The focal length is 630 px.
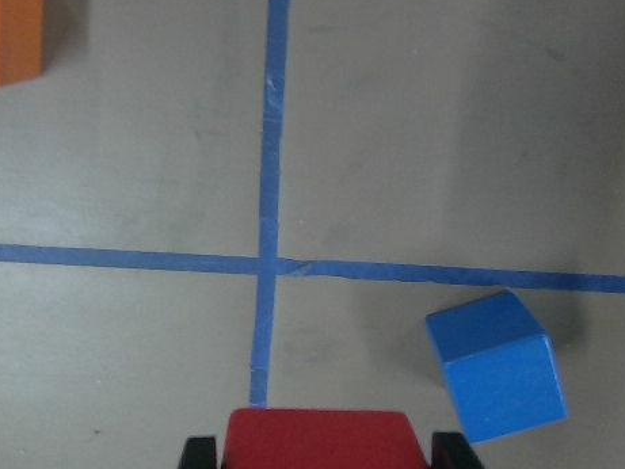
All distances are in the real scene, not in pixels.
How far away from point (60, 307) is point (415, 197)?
19.7 cm

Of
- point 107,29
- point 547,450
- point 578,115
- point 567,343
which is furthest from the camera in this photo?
point 547,450

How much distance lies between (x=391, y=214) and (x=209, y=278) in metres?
0.101

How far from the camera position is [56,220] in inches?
12.56

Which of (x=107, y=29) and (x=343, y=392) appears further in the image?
(x=343, y=392)

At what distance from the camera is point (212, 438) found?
0.499 ft

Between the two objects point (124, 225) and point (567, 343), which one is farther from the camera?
point (567, 343)

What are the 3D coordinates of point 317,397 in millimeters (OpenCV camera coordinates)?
(3, 93, 358)

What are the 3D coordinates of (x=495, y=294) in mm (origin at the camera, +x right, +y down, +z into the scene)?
(96, 32, 339)

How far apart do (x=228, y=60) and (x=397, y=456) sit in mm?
208

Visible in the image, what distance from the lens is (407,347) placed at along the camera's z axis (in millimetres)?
349

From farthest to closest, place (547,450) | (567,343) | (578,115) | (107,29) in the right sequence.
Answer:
(547,450) → (567,343) → (578,115) → (107,29)

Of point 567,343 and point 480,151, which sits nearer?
point 480,151

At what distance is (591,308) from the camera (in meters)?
0.345

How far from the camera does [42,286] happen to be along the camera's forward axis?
33.0cm

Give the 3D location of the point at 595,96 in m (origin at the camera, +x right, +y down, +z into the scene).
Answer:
(0.135, -0.066, 0.309)

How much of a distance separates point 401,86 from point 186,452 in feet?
0.699

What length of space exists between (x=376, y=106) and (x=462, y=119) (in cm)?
4.3

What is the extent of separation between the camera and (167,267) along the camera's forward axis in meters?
0.329

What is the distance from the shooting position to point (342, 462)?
0.480 feet

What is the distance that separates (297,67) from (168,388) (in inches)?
7.47

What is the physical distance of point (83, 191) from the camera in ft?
1.033

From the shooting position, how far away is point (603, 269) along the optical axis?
338 mm
